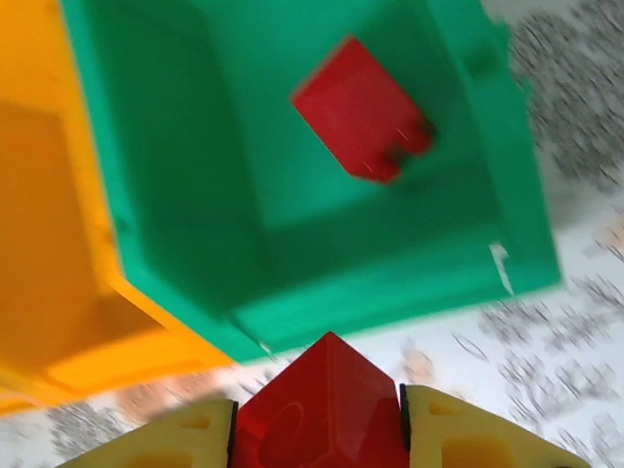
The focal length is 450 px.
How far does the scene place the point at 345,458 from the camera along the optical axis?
0.065 metres

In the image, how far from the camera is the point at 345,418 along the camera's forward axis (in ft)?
0.238

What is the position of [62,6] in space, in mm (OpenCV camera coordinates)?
(-87, -79, 157)

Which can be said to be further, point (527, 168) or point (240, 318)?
point (240, 318)

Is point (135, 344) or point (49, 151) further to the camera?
point (49, 151)

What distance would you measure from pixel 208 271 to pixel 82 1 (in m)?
0.103

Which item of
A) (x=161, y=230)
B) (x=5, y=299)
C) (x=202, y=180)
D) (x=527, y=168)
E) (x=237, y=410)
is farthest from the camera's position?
(x=5, y=299)

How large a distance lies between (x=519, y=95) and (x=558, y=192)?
7.4 centimetres

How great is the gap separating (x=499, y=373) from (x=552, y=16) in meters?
0.129

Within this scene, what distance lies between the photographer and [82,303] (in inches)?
9.28

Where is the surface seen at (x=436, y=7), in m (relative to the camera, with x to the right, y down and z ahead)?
(0.029, -0.052, 0.105)

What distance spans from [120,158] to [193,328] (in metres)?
0.063

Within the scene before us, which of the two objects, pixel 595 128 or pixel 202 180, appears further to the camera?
pixel 202 180

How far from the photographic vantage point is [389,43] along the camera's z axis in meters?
0.184

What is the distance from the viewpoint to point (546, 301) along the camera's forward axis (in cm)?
16.1

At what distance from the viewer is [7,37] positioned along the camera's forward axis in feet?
0.682

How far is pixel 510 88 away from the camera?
100mm

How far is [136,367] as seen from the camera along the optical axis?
0.204 m

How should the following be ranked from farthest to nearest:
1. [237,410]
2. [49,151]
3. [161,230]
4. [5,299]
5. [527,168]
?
[49,151]
[5,299]
[161,230]
[527,168]
[237,410]

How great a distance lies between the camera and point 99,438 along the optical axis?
10.55 inches

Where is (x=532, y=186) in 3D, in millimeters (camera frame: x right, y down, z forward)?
(55, -12, 113)

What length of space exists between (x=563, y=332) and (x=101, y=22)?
0.196 m

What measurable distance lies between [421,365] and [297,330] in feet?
0.180
